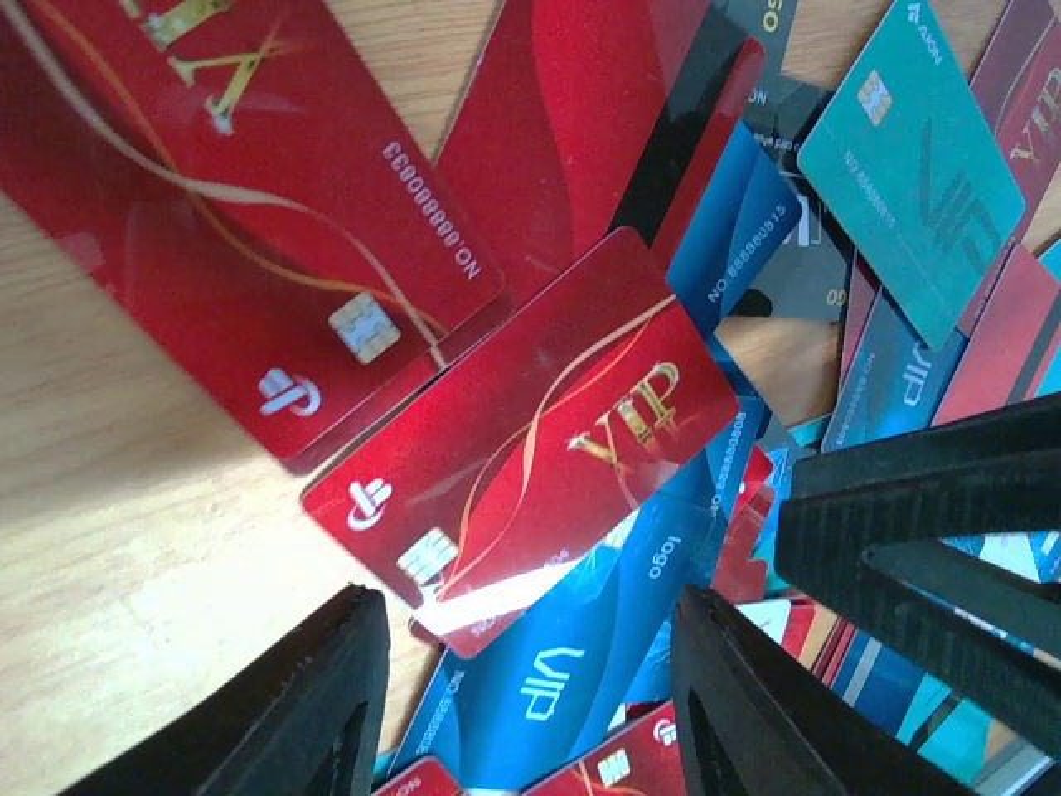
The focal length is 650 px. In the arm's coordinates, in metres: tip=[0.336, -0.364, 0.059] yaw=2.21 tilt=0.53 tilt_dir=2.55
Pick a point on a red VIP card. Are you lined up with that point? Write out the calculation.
Red VIP card: at (491, 485)
Going straight down, the gripper lands at: (430, 509)
Gap right in the image ≈ 0.013 m
Gap up in the image ≈ 0.003 m
Image right, in the arm's axes = (cos(yaw), sin(yaw)) = (cos(2.21), sin(2.21)) = (-0.597, 0.803)
Image up, in the arm's axes = (-sin(yaw), cos(yaw)) = (-0.803, -0.597)
Move = gap right · image right + gap up · image up = 0.013 · (-0.597, 0.803) + 0.003 · (-0.803, -0.597) = (-0.010, 0.009) m
Target = tip + move = (0.336, -0.364) + (-0.010, 0.009) = (0.326, -0.355) m
Length of the move = √((-0.010)² + 0.009²) = 0.013 m
Lined up (within 0.02 m)? 0.013 < 0.02, so yes
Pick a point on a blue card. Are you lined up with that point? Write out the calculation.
Blue card: at (750, 208)
Going straight down, the gripper lands at: (430, 509)
Gap right in the image ≈ 0.074 m
Gap up in the image ≈ 0.058 m
Image right, in the arm's axes = (cos(yaw), sin(yaw)) = (cos(2.21), sin(2.21)) = (-0.597, 0.803)
Image up, in the arm's axes = (-sin(yaw), cos(yaw)) = (-0.803, -0.597)
Move = gap right · image right + gap up · image up = 0.074 · (-0.597, 0.803) + 0.058 · (-0.803, -0.597) = (-0.091, 0.025) m
Target = tip + move = (0.336, -0.364) + (-0.091, 0.025) = (0.245, -0.339) m
Length of the move = √((-0.091)² + 0.025²) = 0.094 m
Lined up (within 0.02 m)? 0.094 ≥ 0.02, so no
